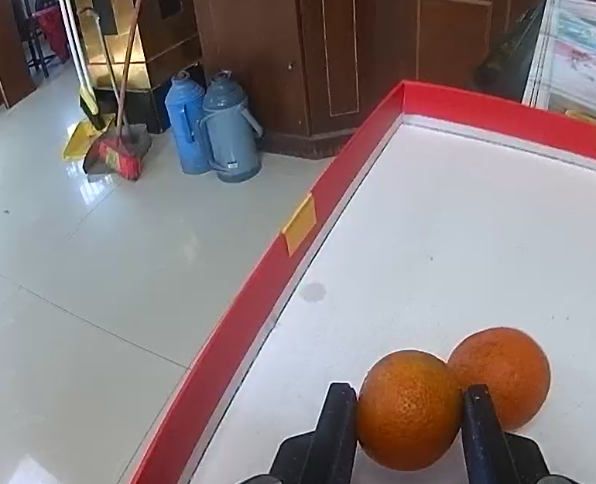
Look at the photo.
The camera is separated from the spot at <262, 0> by 4.4 ft.
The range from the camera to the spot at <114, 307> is 4.3 ft.
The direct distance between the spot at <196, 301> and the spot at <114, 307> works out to 0.9 ft.
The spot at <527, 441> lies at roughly 0.3 ft from the camera.
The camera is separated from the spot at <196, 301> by 4.2 ft.
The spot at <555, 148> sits 0.8 ft from the camera.
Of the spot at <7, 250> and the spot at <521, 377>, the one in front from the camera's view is the spot at <521, 377>.
